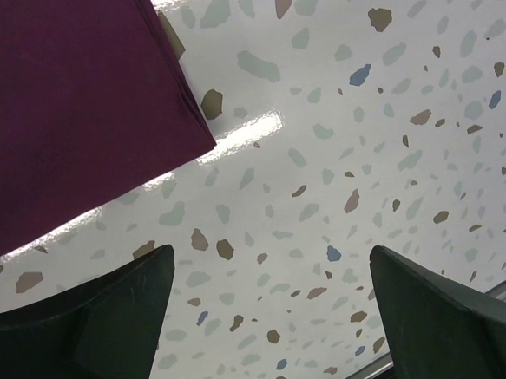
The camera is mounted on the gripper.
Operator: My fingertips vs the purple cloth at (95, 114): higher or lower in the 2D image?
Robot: lower
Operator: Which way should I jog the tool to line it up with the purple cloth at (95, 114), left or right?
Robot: left
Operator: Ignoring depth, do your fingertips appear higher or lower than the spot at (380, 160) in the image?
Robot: lower
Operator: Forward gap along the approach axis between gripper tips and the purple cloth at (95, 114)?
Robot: 0.090 metres
